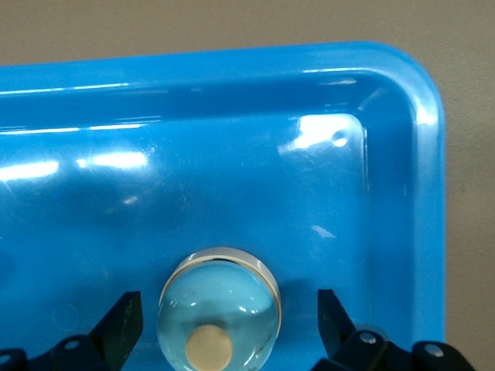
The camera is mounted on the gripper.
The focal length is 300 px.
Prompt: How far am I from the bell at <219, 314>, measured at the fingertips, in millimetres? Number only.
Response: 32

